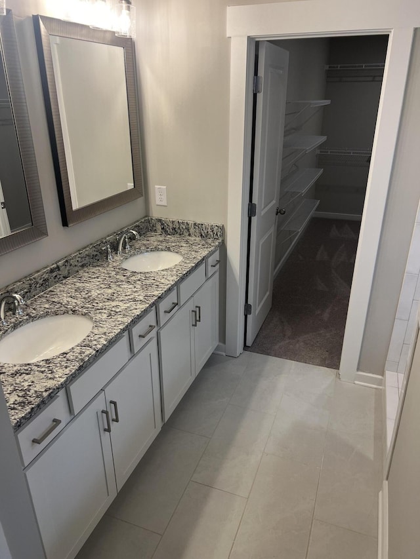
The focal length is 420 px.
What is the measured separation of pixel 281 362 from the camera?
2900 mm

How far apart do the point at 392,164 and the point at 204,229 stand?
3.70 ft

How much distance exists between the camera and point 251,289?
289cm

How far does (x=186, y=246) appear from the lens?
8.27ft

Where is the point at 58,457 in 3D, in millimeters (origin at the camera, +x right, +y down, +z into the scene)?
(-506, 595, 1390)

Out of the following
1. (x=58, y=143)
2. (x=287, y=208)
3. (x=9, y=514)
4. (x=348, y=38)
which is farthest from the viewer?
(x=348, y=38)

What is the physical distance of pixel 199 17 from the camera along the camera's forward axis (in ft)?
7.21

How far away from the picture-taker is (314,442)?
2.25 meters

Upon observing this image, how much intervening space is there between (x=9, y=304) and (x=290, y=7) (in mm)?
1913

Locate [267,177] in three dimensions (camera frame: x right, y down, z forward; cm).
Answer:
(38, -68, 277)

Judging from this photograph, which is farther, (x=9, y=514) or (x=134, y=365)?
(x=134, y=365)

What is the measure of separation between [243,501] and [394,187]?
1754 millimetres

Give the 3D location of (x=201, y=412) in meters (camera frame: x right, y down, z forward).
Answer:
(-0.05, 0.79, 2.46)

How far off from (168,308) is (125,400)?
19.0 inches

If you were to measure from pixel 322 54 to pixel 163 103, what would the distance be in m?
3.65

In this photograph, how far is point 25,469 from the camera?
124cm

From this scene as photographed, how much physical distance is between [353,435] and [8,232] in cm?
202

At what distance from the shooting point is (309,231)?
18.9 ft

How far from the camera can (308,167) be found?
533 centimetres

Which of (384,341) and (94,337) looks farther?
(384,341)

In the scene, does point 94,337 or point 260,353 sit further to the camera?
point 260,353

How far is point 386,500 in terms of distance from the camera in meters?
1.82

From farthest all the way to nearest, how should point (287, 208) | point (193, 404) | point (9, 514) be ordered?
point (287, 208) > point (193, 404) > point (9, 514)
